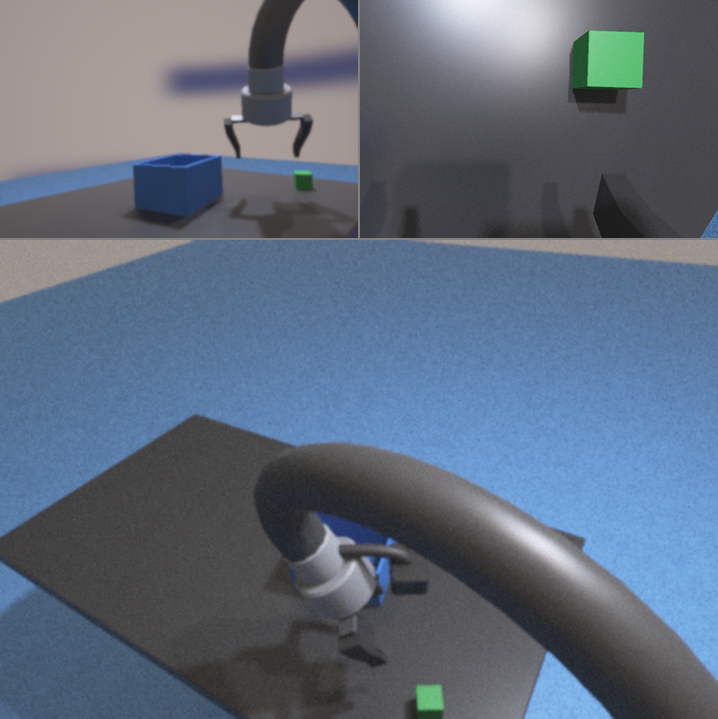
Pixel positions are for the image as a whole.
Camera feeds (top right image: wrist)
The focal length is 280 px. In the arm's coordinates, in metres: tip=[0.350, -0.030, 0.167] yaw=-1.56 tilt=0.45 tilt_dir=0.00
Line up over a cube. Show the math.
Cube: at (608, 60)
Going straight down, the gripper lands at: (482, 154)
Error right in the image ≈ 0.068 m
Error up in the image ≈ 0.056 m
Image right, in the arm's axes = (cos(yaw), sin(yaw)) = (cos(-1.56), sin(-1.56)) = (0.011, -1.000)
Image up, in the arm's axes = (-sin(yaw), cos(yaw)) = (1.000, 0.011)
Move = error right · image right + error up · image up = 0.068 · (0.011, -1.000) + 0.056 · (1.000, 0.011) = (0.057, -0.067) m
New position = tip + move = (0.350, -0.030) + (0.057, -0.067) = (0.407, -0.097) m
Distance to move = √(0.057² + (-0.067)²) = 0.088 m
Lined up before the move (within 0.02 m)? 0.088 ≥ 0.02, so no
